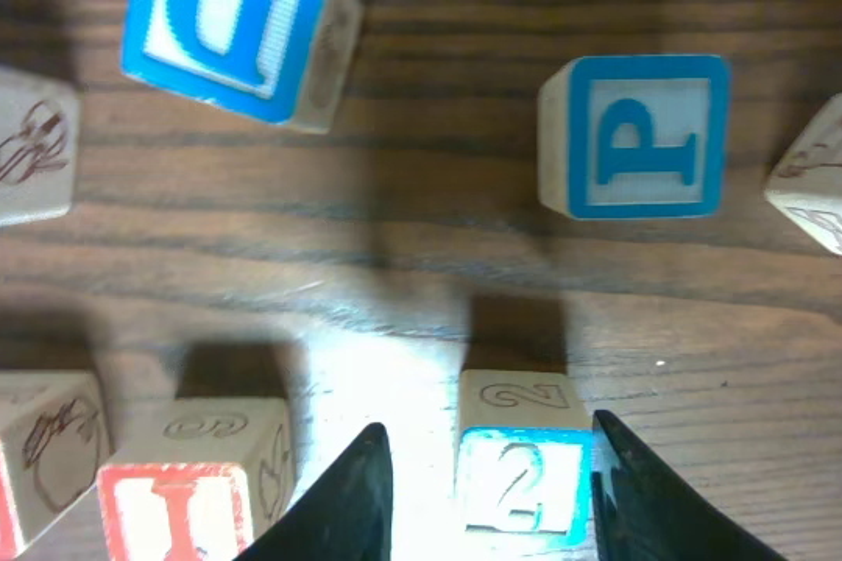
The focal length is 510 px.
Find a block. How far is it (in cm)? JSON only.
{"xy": [633, 109], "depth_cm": 9.2}
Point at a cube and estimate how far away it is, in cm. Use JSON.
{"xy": [197, 482], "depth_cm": 10.4}
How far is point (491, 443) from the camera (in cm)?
10.6
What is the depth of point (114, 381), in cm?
12.9
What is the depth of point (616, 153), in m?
0.094
